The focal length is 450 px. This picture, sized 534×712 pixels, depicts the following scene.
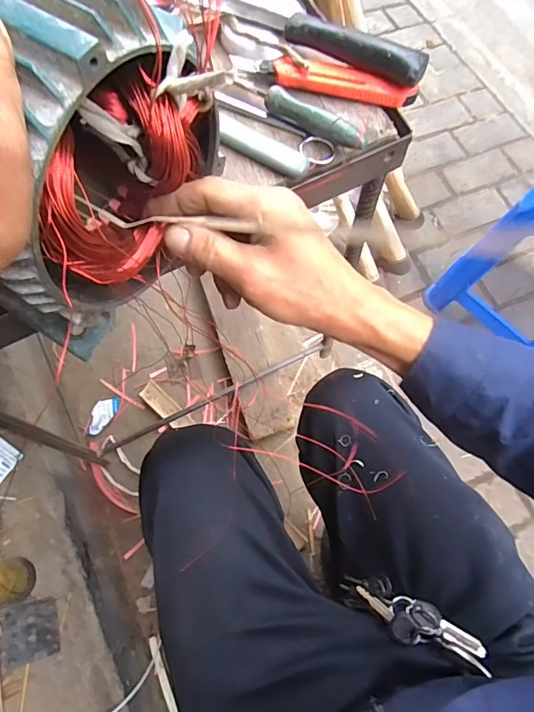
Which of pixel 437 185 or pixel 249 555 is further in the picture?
pixel 437 185

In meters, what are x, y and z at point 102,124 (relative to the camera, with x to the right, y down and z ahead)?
(-0.088, -0.123, 0.239)

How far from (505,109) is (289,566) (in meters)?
1.85

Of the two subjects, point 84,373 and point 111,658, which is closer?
point 111,658

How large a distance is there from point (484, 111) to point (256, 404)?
1493mm

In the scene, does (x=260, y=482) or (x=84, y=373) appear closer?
(x=260, y=482)

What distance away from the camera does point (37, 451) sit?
29.86 inches

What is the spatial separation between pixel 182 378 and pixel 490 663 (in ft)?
2.37

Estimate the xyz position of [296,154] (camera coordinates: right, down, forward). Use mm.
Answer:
(26, -181, 404)

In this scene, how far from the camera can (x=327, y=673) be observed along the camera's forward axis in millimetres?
425

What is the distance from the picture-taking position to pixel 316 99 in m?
0.43

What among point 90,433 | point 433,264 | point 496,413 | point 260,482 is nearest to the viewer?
point 496,413

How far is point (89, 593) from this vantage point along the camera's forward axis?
69.2 cm

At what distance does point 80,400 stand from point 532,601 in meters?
0.84

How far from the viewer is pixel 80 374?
37.56 inches

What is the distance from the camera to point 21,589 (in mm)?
651

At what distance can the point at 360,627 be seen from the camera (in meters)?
0.46

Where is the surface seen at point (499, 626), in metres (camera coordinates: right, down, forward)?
(0.231, 0.269, 0.446)

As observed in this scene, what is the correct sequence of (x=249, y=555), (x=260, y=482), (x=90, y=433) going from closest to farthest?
1. (x=249, y=555)
2. (x=260, y=482)
3. (x=90, y=433)

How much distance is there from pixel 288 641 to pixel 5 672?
1.578 ft

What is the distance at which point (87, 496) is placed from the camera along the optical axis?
85.7 centimetres

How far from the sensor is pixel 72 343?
336mm

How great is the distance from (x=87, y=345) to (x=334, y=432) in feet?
1.00
